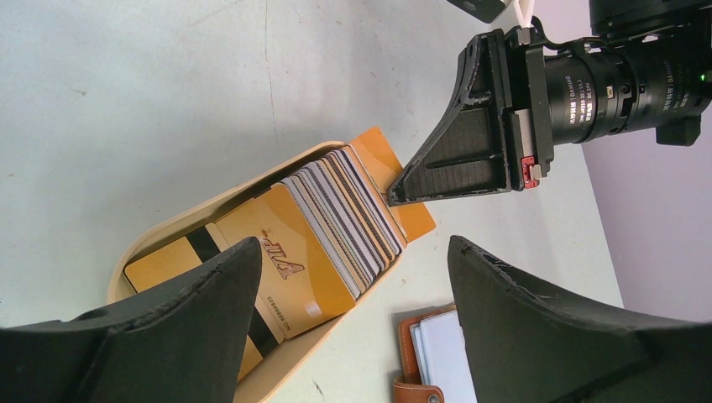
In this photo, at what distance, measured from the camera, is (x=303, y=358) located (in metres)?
0.196

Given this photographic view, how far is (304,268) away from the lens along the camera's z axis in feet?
0.707

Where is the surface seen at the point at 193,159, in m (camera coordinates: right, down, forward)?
(-0.108, -0.028, 0.236)

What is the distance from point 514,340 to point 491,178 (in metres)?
0.172

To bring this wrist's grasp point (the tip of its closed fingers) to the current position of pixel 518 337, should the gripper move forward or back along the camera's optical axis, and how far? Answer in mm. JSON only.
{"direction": "back", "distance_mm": 65}

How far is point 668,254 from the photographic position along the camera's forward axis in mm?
626

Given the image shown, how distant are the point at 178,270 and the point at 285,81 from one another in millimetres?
179

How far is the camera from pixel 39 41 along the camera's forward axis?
20.2 cm

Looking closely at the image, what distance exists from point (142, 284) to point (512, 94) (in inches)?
9.63

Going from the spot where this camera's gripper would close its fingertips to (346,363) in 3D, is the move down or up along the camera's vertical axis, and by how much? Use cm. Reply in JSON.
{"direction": "down", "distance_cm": 9.8}

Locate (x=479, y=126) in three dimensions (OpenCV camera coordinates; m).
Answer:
(0.080, -0.051, 0.239)

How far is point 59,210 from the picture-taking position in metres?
0.186

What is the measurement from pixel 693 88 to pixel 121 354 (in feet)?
0.989

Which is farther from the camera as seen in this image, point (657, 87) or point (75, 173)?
point (657, 87)

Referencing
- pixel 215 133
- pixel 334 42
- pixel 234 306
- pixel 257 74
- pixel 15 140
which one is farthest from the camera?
pixel 334 42

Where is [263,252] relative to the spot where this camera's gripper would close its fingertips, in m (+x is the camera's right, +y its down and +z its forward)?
(-0.055, 0.012, 0.068)

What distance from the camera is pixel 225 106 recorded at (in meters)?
0.262

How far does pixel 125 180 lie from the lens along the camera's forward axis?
0.683ft

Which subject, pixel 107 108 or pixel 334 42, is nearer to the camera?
pixel 107 108

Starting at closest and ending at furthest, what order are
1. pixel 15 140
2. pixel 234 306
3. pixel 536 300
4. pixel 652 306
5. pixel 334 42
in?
pixel 536 300
pixel 234 306
pixel 15 140
pixel 334 42
pixel 652 306

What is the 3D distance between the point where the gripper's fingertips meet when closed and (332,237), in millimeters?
76

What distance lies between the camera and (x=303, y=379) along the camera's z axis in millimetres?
238

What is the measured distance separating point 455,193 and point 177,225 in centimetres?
17.4

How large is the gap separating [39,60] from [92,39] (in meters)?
0.032

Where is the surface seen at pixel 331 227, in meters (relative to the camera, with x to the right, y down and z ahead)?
(-0.017, 0.015, 0.226)

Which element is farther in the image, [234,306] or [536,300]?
[234,306]

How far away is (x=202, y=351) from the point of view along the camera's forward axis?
9.3cm
